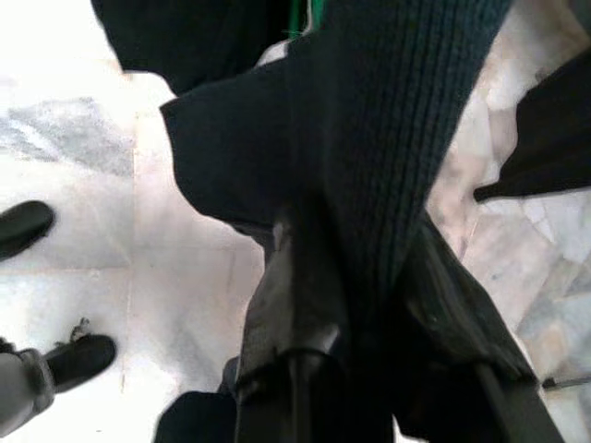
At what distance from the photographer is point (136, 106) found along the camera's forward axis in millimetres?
725

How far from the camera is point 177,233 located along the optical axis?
2.334ft

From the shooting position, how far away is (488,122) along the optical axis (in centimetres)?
106.4

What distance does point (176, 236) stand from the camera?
710mm

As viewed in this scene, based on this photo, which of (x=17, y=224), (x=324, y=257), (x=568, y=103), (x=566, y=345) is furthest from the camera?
(x=566, y=345)

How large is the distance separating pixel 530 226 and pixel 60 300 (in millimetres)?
1164

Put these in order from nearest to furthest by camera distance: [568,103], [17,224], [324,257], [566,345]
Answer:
[324,257] → [17,224] → [568,103] → [566,345]

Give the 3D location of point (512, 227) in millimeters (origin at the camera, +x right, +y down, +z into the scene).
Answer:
(606, 31, 1033)

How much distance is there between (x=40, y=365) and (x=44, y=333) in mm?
308

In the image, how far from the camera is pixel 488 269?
3.207 feet

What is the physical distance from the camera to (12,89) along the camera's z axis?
663mm

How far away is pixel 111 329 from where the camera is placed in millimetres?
648

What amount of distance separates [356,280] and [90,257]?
70.9cm

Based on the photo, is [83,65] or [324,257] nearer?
[324,257]

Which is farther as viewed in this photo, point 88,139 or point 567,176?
point 567,176

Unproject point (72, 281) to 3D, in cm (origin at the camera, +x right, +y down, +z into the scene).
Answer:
(-39.1, 11.4, 64.2)

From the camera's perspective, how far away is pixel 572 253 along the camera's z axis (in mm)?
1103

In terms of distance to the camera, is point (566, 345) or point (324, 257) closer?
point (324, 257)

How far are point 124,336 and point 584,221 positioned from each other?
4.324 feet

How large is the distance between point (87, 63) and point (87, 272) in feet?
1.31

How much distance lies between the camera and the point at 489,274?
3.204ft

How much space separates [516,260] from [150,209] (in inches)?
37.29

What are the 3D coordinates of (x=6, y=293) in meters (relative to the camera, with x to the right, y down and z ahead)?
(-0.481, 0.127, 0.610)
